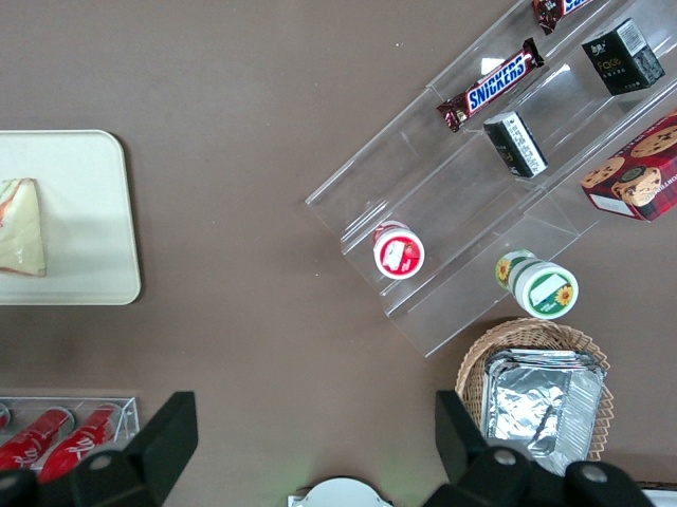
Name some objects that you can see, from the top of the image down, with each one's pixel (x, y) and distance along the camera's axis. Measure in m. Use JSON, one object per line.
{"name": "chocolate bar", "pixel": [457, 110], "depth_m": 0.492}
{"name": "chocolate bar", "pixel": [512, 139], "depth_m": 0.422}
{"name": "clear plastic bin", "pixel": [454, 191], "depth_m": 0.595}
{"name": "white plastic cup", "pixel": [399, 254], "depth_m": 0.411}
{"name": "white plastic cup", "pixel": [545, 289], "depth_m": 0.378}
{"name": "wicker basket", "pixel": [520, 333], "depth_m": 0.632}
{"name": "silver foil package", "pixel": [544, 404], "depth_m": 0.593}

